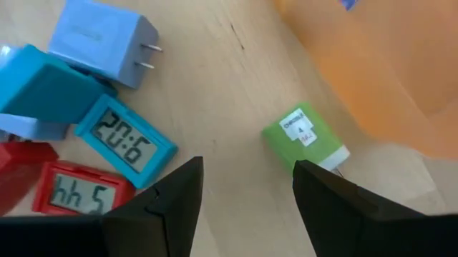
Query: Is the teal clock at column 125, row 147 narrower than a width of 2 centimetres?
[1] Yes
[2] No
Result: 2
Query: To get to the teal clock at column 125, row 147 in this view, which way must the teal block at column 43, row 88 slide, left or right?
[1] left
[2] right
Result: 2
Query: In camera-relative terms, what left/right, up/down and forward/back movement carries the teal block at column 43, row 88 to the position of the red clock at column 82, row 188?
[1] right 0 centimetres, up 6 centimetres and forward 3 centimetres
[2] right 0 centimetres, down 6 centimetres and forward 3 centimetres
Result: 2
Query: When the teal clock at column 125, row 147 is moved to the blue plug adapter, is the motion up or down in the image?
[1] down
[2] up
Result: 2
